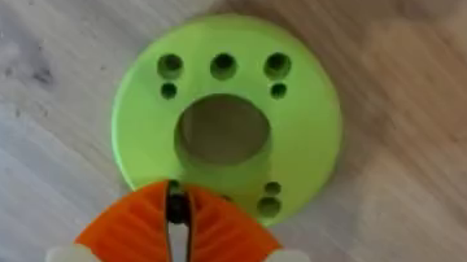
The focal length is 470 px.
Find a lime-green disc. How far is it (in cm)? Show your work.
Pixel: (293, 107)
Edge pixels: (121, 84), (340, 143)
Span in the image = √((340 − 121)² + (143 − 84)²) = 227 px
Real span ≈ 9.3 cm
Depth = focal length × real span / span in the image = 470 × 9.3 / 227 = 19.3 cm
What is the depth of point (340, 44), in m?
0.184
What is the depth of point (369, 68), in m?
0.187
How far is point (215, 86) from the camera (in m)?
0.189
